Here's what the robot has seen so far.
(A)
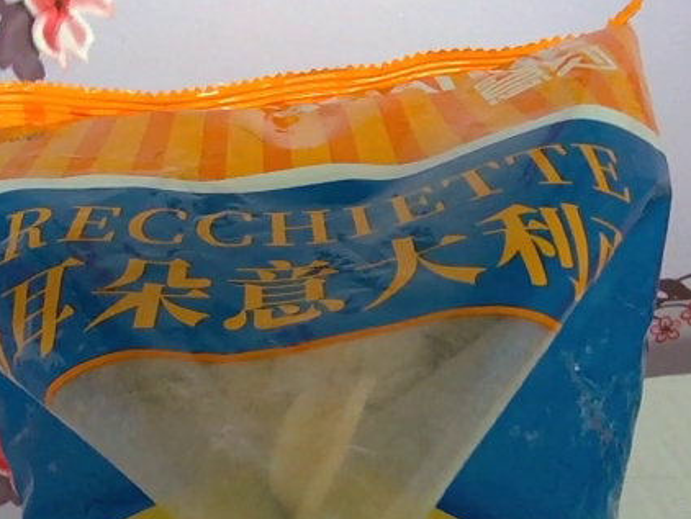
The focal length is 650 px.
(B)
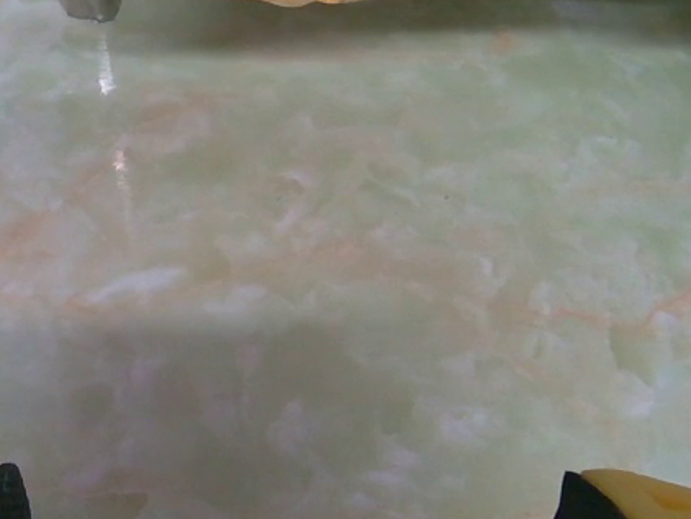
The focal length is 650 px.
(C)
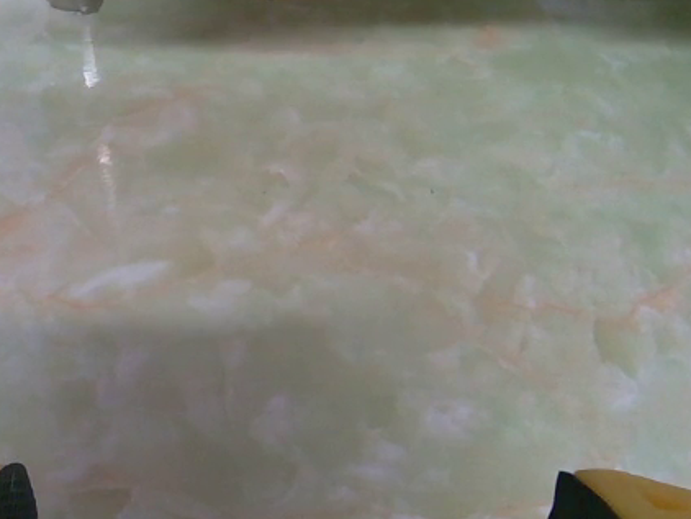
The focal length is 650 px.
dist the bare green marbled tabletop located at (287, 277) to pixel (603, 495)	12.7cm
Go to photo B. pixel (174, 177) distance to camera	20.8cm
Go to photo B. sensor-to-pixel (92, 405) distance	16.9cm
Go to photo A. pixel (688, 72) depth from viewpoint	38.5cm
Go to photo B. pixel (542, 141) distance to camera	24.4cm
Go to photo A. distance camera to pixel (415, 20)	35.6cm
